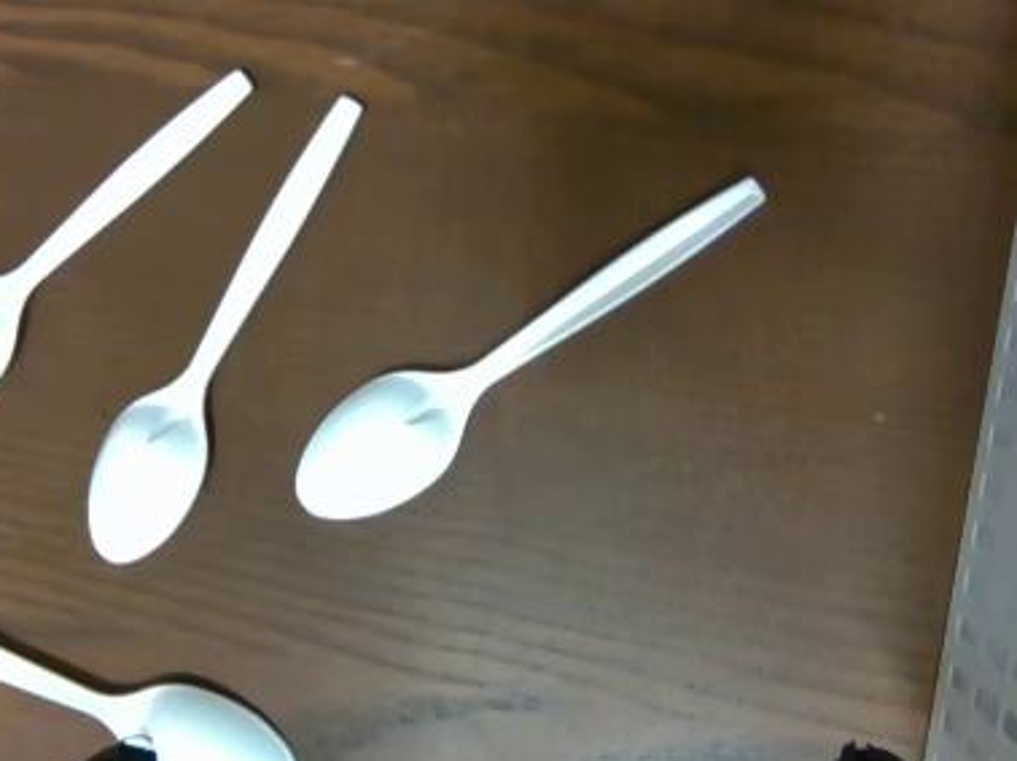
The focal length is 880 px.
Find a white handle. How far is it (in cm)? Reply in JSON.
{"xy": [205, 111], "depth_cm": 27.7}
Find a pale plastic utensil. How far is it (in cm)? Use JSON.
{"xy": [224, 756], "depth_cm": 29.1}
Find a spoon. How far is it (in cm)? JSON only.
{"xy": [386, 442], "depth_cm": 27.5}
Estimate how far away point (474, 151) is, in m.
0.266
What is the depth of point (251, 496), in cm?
28.5
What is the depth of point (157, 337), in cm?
28.5
